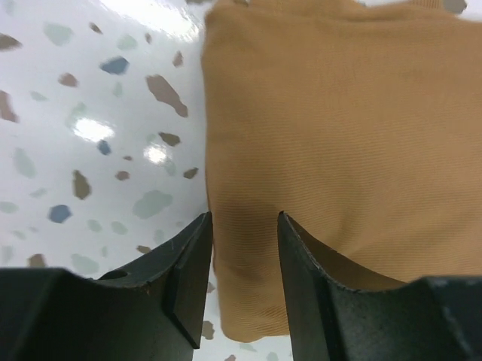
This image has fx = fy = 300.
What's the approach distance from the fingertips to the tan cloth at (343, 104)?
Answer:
2.0 inches.
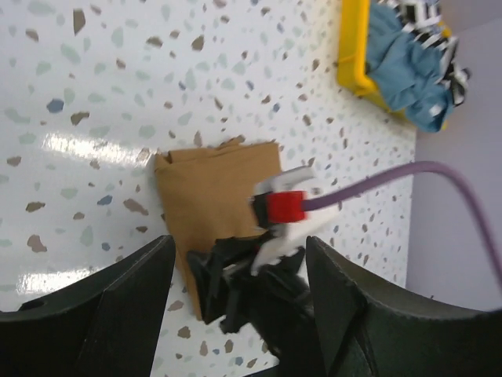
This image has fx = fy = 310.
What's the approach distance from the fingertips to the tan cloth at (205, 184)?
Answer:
7.3 inches.
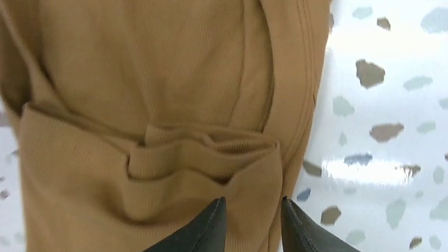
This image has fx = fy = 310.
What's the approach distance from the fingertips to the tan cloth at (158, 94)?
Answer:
3.1 inches.
